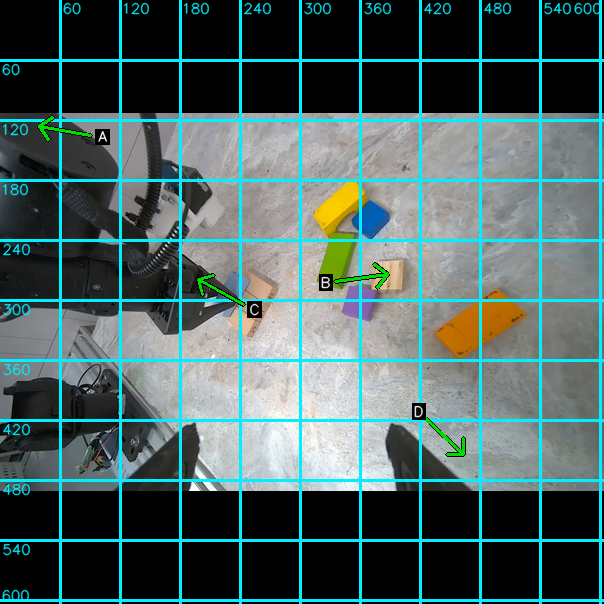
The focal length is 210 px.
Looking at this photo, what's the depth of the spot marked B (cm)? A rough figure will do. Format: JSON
{"estimate_cm": 22}
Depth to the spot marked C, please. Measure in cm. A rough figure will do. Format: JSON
{"estimate_cm": 22}
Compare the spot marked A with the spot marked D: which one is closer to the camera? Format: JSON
{"estimate": "spot marked A"}
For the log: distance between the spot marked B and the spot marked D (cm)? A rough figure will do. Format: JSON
{"estimate_cm": 16}
